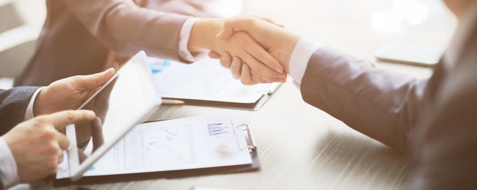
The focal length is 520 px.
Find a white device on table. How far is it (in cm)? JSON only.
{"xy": [118, 111], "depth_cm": 75.4}
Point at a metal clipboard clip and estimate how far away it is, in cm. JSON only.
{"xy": [250, 138], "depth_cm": 79.9}
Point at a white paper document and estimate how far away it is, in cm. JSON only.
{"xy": [175, 147], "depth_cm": 78.5}
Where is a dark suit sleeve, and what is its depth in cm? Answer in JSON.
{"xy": [363, 95], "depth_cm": 76.2}
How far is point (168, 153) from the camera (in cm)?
77.2
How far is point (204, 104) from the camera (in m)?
0.920
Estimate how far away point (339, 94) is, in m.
0.787
